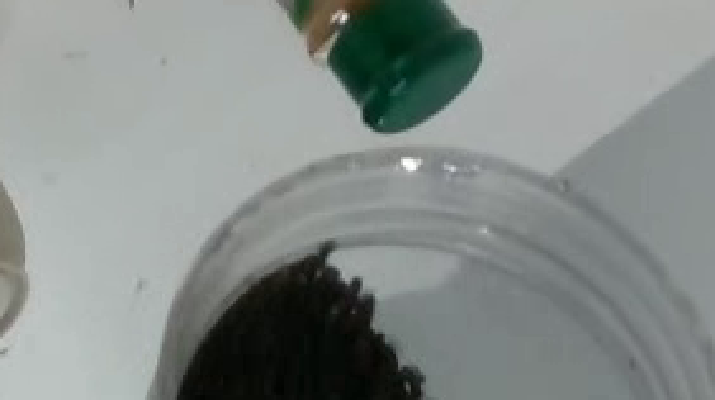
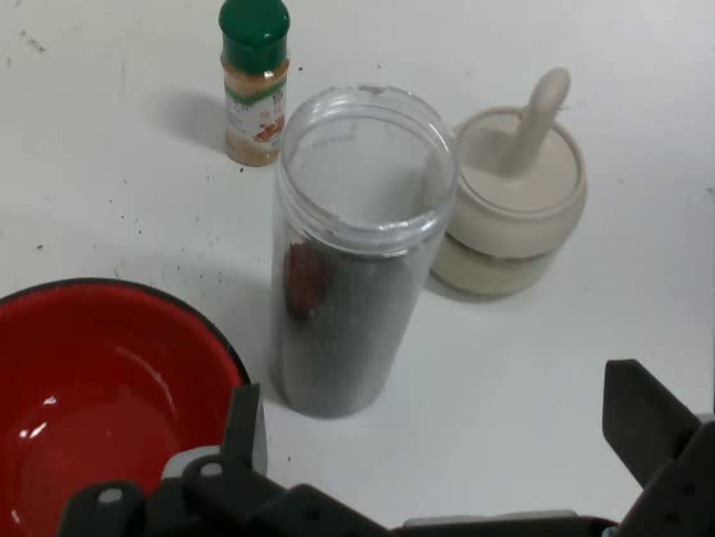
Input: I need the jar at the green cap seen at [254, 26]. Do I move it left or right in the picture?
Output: Left.
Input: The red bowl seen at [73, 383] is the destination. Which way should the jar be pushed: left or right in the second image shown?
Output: Left.
